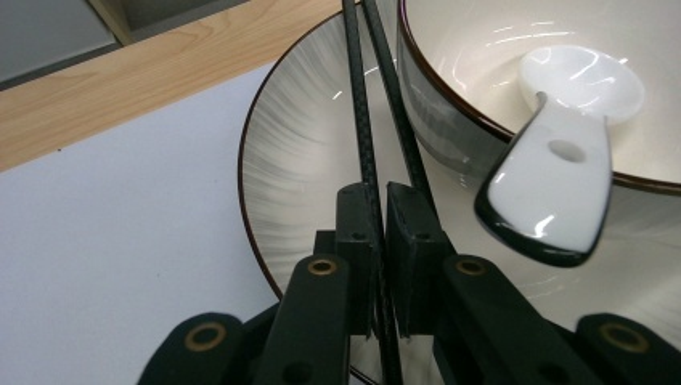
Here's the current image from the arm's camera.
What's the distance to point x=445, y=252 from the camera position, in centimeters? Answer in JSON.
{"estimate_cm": 7.4}
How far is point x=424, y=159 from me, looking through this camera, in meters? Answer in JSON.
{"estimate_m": 0.146}
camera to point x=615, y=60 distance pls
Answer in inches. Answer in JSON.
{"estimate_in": 5.0}
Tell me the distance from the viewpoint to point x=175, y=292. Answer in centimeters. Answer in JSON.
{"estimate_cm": 13.5}
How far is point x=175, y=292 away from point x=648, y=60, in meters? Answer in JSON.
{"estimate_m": 0.194}
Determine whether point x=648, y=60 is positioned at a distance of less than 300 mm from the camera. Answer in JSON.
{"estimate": true}
